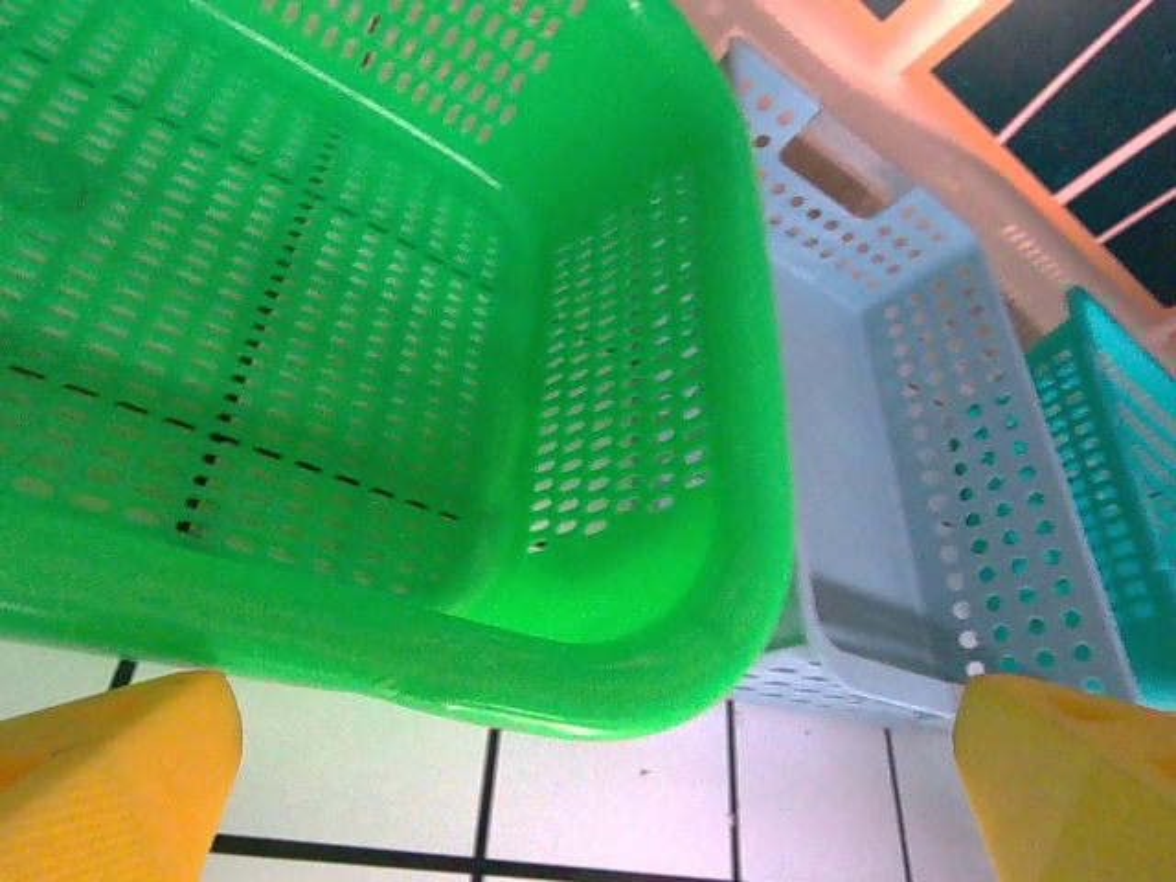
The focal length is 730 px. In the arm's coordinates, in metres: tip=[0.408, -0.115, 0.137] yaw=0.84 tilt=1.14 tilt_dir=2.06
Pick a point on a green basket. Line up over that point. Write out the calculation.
Green basket: at (390, 377)
Where the gripper would land: (289, 797)
Gap right in the picture ≈ 0.003 m
Gap up in the picture ≈ 0.124 m
Picture right, in the arm's axes = (cos(yaw), sin(yaw)) = (cos(0.84), sin(0.84)) = (0.667, 0.745)
Picture up, in the arm's axes = (-sin(yaw), cos(yaw)) = (-0.745, 0.667)
Move = gap right * picture right + gap up * picture up = 0.003 * (0.667, 0.745) + 0.124 * (-0.745, 0.667) = (-0.090, 0.085) m
Goal = tip + move = (0.408, -0.115) + (-0.090, 0.085) = (0.318, -0.030) m
Distance to move = sqrt((-0.090)^2 + 0.085^2) = 0.124 m
Lined up before moving (within 0.02 m)? 0.124 >= 0.02, so no
